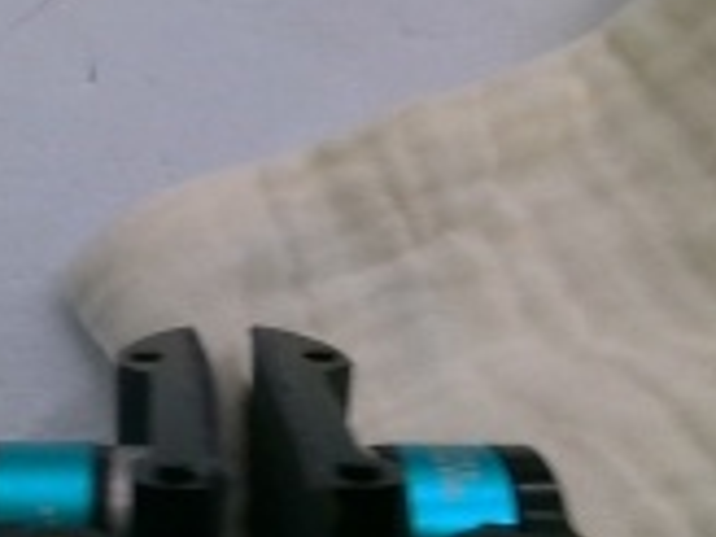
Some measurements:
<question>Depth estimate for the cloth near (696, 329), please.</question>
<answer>Approximately 11.4 centimeters</answer>
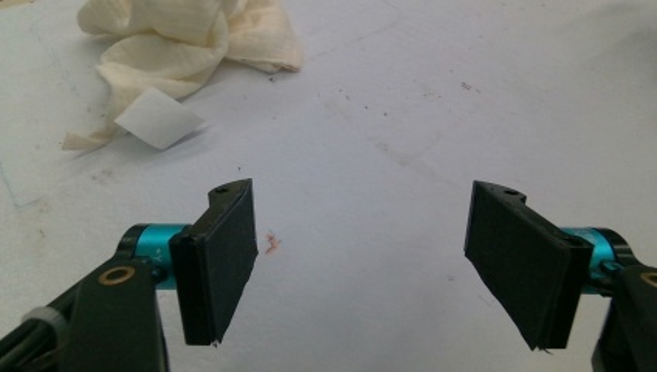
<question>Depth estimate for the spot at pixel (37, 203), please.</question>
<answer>Approximately 17.5 centimeters</answer>
